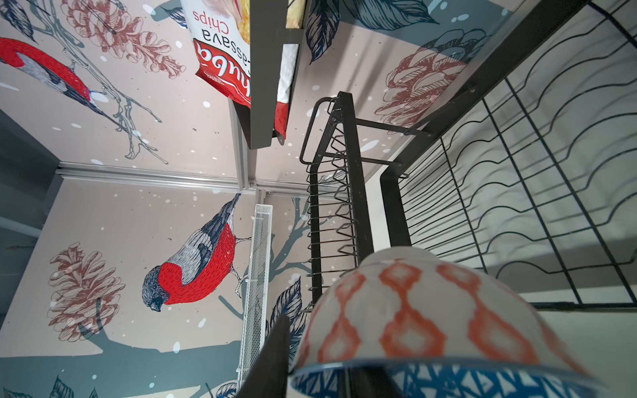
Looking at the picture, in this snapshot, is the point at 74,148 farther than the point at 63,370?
Yes

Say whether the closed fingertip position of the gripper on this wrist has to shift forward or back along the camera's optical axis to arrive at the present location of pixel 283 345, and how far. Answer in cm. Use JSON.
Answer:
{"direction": "back", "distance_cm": 1.9}

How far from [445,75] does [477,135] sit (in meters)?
0.18

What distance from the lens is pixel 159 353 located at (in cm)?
59.7

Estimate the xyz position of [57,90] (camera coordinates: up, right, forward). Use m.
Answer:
(0.210, -0.552, 0.474)

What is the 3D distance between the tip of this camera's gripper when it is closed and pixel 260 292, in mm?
626

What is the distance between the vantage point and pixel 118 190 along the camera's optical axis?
0.71m

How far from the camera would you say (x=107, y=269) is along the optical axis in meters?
0.63

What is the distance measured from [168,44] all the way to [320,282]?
1.588 feet

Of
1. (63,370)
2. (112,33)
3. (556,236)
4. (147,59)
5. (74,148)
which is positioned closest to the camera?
(556,236)

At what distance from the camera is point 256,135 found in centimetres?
35.1

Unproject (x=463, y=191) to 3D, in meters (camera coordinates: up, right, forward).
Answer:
(0.006, 0.241, 0.369)

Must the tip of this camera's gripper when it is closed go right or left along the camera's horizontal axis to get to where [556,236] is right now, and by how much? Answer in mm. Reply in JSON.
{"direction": "right", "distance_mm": 271}

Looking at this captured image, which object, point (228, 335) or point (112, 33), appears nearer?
point (112, 33)

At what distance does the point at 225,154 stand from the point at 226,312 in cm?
44.5

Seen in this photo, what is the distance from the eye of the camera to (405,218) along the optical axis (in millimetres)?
503

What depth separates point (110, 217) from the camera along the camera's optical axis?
678 millimetres

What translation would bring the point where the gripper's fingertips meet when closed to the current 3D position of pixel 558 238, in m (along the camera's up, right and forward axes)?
(0.006, 0.272, 0.156)

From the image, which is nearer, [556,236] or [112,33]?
[556,236]

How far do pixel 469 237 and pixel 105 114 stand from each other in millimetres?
809

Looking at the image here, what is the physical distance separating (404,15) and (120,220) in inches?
34.66

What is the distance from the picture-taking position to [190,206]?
2.458ft

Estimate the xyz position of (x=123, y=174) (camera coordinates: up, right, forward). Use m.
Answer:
(0.063, -0.618, 0.709)

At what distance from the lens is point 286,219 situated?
2.693ft

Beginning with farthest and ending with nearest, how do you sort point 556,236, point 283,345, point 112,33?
point 112,33 → point 556,236 → point 283,345

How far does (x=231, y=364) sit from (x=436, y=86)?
843 mm

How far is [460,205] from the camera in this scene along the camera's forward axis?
372 millimetres
